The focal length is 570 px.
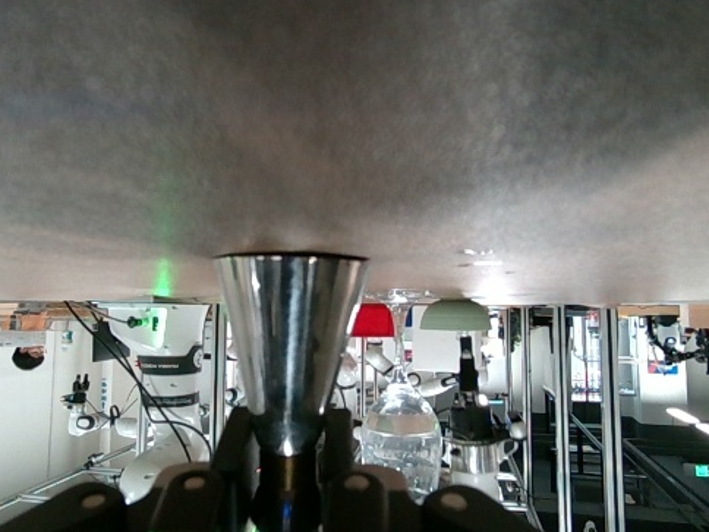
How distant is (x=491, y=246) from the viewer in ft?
0.425

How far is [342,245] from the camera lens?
4.69 inches

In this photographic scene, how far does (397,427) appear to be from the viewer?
52.7cm

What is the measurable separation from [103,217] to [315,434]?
77 mm

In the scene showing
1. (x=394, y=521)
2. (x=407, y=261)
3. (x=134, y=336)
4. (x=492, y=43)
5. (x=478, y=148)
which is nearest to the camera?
(x=492, y=43)

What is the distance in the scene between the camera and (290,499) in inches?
5.41

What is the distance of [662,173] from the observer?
0.219 ft

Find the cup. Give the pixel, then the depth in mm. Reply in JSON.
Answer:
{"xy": [289, 321], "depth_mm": 134}

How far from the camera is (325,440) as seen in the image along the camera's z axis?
14.1 centimetres

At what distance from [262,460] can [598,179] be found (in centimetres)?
10.6

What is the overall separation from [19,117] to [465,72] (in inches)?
1.47

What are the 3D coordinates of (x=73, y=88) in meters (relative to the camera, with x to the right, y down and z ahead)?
(-0.021, -0.013, 0.041)

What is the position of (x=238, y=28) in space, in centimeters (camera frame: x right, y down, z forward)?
(-0.7, -1.5, 3.4)

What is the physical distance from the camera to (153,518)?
0.104m

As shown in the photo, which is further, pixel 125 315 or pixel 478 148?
pixel 125 315

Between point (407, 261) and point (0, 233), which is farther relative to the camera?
point (407, 261)

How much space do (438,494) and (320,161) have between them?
8.2cm

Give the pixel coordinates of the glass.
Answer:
(405, 434)

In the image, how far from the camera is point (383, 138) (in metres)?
0.054
